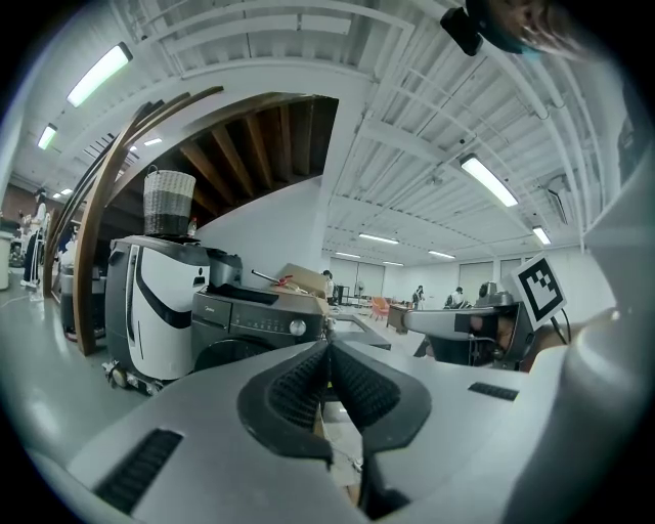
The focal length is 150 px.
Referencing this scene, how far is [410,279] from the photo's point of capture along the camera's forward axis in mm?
6301

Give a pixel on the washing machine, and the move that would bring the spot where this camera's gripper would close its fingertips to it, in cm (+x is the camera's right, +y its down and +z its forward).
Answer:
(246,331), offset (-34.3, 22.3, 46.3)

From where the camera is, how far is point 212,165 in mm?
1145

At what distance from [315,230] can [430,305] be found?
5.981 metres

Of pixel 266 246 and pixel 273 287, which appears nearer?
pixel 273 287

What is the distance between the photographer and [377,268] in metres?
6.192

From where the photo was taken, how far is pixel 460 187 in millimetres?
1775

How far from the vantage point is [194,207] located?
59.06 inches

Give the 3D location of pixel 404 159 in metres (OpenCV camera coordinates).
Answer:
(0.984, -1.337, 1.605)

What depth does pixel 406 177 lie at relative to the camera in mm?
1939

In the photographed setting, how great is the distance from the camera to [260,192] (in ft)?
6.280

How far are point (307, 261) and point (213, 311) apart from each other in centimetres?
164.8

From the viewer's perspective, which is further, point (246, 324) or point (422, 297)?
point (422, 297)

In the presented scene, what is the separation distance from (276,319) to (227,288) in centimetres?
41.8

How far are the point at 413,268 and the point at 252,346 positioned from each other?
715.0 cm

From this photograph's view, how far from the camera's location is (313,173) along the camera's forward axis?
2053mm

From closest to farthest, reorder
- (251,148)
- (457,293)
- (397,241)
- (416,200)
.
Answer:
(251,148), (416,200), (397,241), (457,293)

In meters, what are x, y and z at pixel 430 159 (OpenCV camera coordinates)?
(1.129, -1.155, 1.302)
